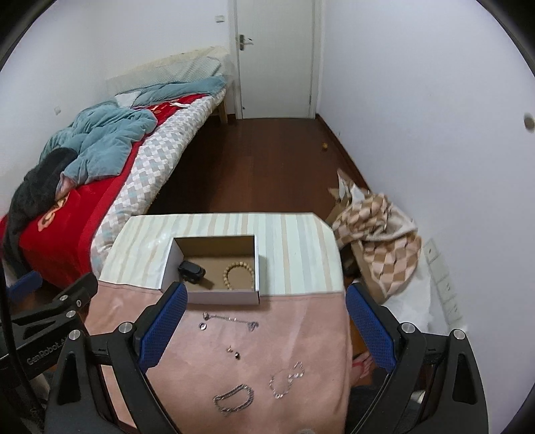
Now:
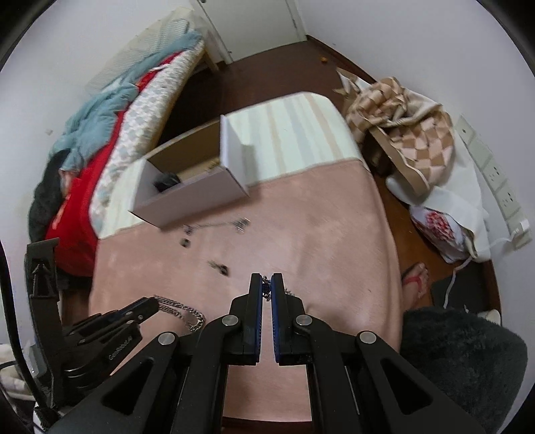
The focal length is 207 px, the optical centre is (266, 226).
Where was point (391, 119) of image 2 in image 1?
[371, 233]
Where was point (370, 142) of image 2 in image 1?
[347, 251]
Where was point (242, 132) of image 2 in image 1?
[259, 241]
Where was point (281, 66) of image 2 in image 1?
[285, 141]
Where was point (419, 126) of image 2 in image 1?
[393, 243]
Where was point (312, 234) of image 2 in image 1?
[302, 342]
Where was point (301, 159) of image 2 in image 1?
[303, 284]
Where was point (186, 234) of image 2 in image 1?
[203, 319]
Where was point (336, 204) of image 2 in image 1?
[321, 325]
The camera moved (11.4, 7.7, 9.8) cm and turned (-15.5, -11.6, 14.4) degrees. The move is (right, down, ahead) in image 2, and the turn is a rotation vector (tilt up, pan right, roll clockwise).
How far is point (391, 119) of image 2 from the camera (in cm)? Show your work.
In image 1: (371, 233)
Lens distortion: too large to triangulate
Estimated depth ≈ 51.7 cm
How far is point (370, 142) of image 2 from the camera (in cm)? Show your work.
In image 1: (347, 251)
Lens distortion: too large to triangulate
Estimated depth ≈ 58.6 cm
